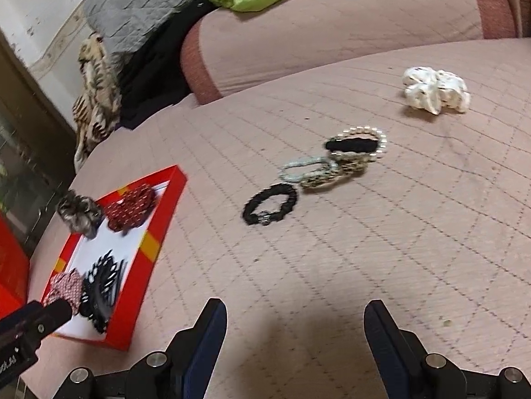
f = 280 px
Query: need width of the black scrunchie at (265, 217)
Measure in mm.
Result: 61 millimeters
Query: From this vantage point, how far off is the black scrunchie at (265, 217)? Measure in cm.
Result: 27.7 centimeters
